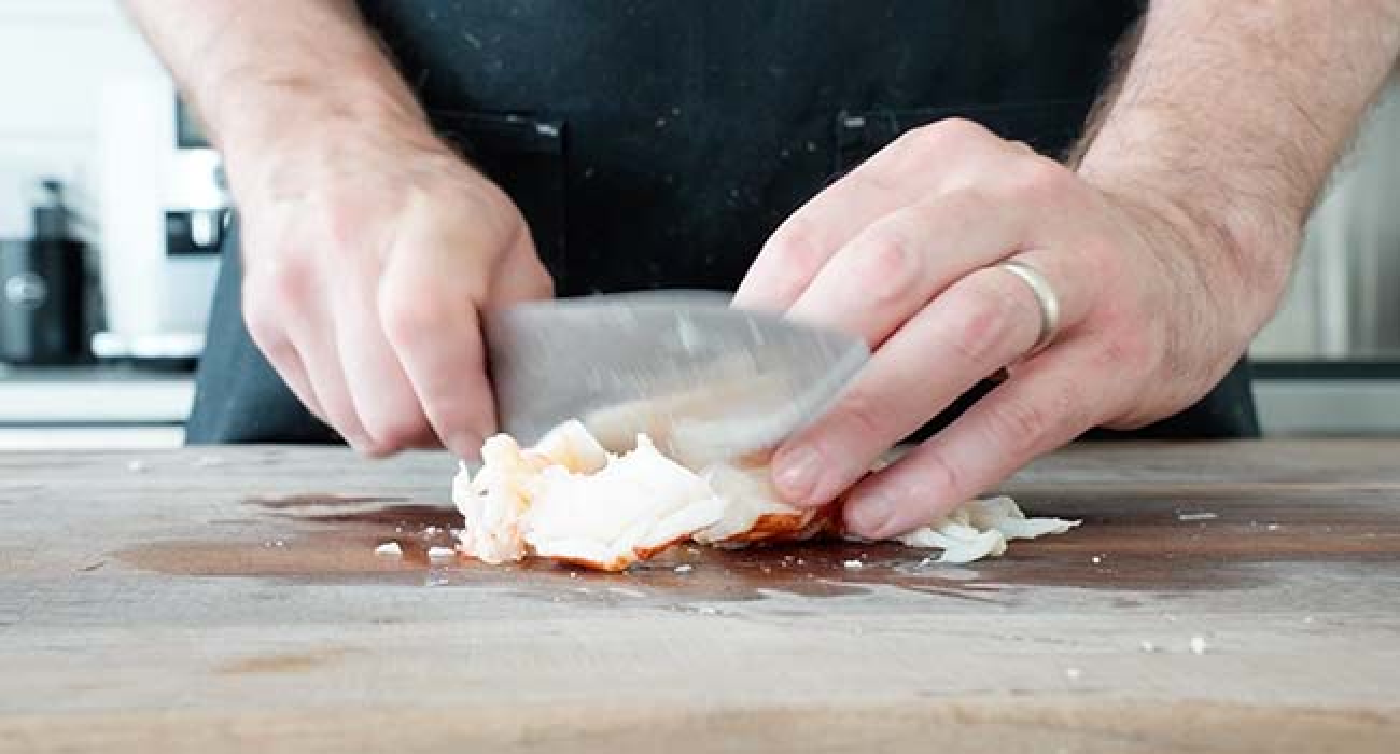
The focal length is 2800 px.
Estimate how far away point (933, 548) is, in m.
0.78
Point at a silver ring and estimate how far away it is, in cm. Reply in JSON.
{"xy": [1041, 298], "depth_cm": 77.7}
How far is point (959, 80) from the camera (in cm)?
111.5
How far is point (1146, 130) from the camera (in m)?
0.91
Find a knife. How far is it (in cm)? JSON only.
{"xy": [666, 369], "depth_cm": 77.5}
